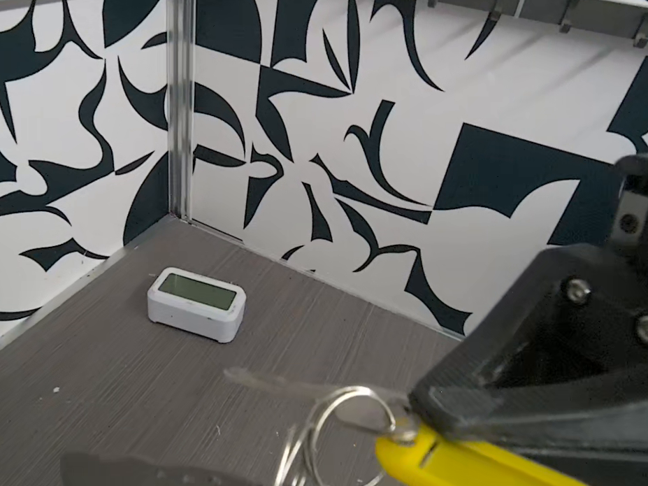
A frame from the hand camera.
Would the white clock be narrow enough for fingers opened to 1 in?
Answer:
nope
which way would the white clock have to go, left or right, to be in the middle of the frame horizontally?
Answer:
right
